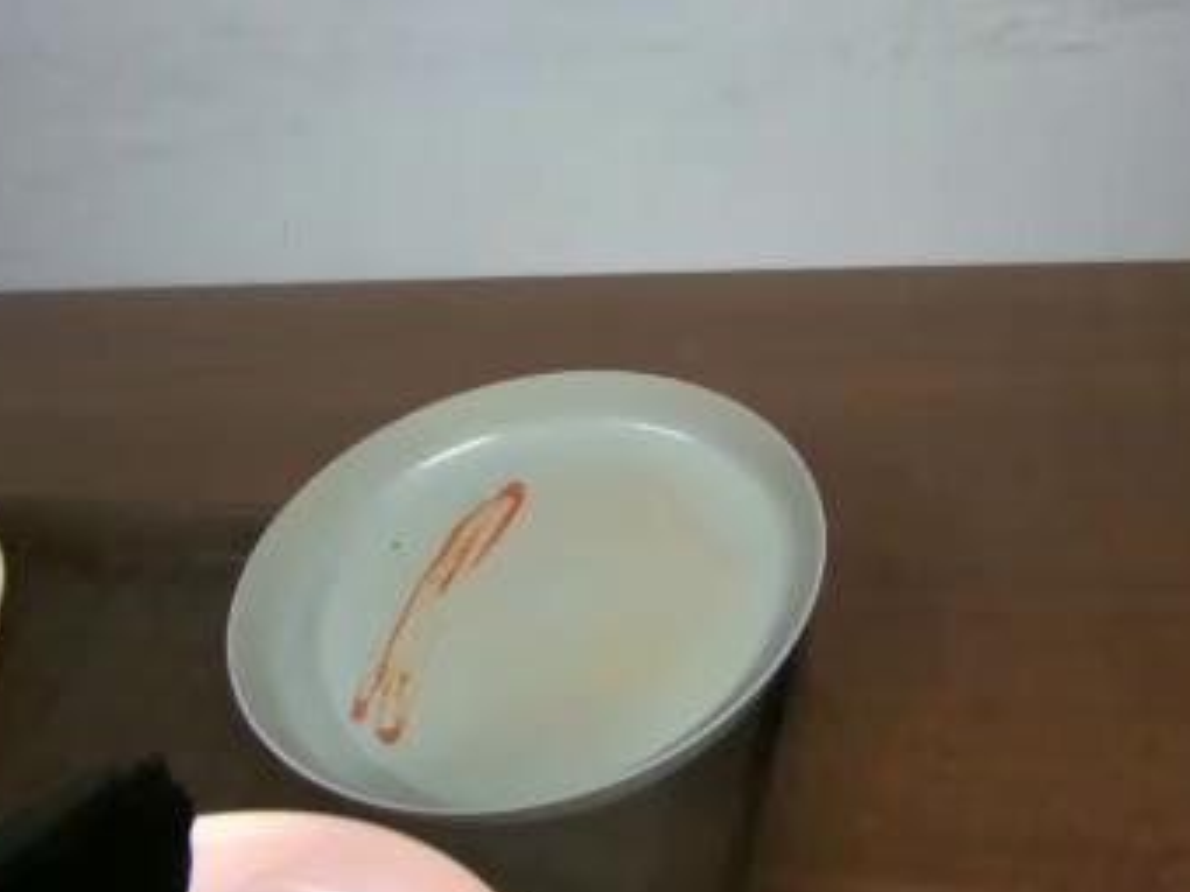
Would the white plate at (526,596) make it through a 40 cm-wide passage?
Yes.

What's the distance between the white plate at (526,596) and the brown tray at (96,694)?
Roughly 14.3 cm.

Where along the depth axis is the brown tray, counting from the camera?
Roughly 36.9 cm.

